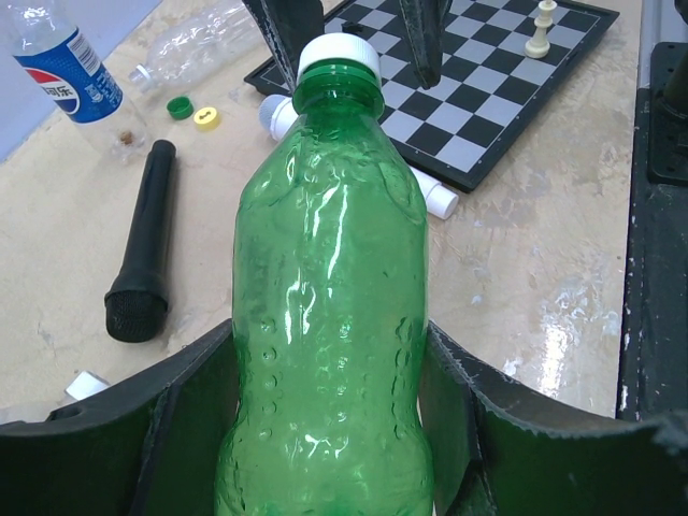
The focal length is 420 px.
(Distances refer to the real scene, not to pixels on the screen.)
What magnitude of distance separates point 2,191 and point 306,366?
57.5 centimetres

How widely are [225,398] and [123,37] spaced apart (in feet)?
2.450

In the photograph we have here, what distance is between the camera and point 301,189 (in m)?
0.112

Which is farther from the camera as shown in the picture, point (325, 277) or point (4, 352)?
point (4, 352)

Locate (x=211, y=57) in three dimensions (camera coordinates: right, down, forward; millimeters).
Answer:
(-184, -268, 547)

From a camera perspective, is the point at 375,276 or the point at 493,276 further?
the point at 493,276

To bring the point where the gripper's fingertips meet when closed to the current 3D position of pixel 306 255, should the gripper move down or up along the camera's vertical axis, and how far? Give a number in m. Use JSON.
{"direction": "up", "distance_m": 0.026}

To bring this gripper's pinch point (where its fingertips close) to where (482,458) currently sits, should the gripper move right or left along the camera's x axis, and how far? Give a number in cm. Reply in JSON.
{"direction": "right", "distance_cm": 3.2}

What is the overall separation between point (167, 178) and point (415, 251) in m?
0.389

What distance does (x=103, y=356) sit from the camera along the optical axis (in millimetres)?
362

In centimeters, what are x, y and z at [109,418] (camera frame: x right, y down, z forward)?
(-4.0, 2.6, 6.8)

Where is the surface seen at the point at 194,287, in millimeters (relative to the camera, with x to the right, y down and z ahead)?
(-145, 24, 387)

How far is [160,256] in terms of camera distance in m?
0.383

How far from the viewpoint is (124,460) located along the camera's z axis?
6.7cm

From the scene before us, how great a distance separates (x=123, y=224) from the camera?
44.0cm

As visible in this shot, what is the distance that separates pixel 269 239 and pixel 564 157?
0.387 metres

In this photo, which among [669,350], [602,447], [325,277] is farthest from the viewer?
[669,350]

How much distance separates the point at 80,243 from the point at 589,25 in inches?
24.11

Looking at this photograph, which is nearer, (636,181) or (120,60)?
(636,181)

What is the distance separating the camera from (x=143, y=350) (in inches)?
14.16

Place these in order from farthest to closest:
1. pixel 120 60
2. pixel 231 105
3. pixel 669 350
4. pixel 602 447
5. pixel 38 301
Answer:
pixel 120 60 → pixel 231 105 → pixel 38 301 → pixel 669 350 → pixel 602 447

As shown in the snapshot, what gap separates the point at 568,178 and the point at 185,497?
0.407 meters

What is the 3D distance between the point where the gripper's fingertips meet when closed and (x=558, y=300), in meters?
0.255

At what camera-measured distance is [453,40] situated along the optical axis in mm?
491

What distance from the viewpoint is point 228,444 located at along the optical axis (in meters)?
0.108

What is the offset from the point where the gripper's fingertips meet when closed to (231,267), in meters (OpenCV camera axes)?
(-0.104, -0.019, 0.245)

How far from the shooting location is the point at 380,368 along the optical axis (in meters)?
0.104
